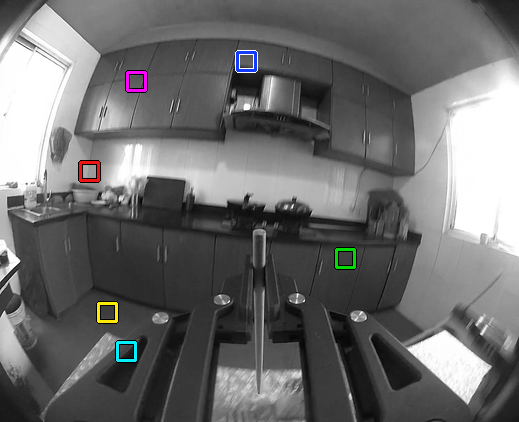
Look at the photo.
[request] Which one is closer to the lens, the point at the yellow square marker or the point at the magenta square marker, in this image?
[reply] The point at the yellow square marker.
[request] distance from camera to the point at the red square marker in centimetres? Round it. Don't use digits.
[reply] One hundred sixty-seven centimetres.
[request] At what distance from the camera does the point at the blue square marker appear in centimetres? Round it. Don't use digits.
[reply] One hundred thirty-seven centimetres.
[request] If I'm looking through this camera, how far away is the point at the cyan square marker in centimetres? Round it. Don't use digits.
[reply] Four centimetres.
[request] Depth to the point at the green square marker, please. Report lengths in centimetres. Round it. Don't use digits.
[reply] One hundred forty-four centimetres.
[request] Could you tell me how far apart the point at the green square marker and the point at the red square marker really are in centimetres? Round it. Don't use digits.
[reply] Two hundred eighty centimetres.
